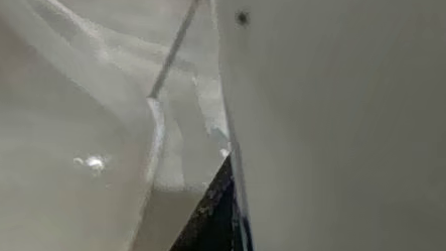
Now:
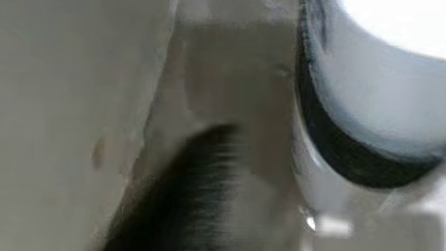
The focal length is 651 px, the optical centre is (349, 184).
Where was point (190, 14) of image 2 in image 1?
[165, 178]
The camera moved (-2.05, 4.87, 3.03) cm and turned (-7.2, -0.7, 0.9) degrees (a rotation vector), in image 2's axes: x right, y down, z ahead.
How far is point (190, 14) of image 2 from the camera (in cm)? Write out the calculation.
In image 1: (165, 178)
Lens distortion: small
Corrected for the turn = (165, 178) rotated by (7.2, 0.7, -0.9) degrees = (171, 99)
Parallax in y = 99 - 14 = 85 px
Pixels from centre = 99 - 184 = -85 px
Depth = (focal length × move down - pixels from centre × move ahead) / parallax = (651 × 4.87 - (-85) × 3.03) / 85 = (3170.37 - (-257.55)) / 85 = 3427.92 / 85 = 40.3 cm
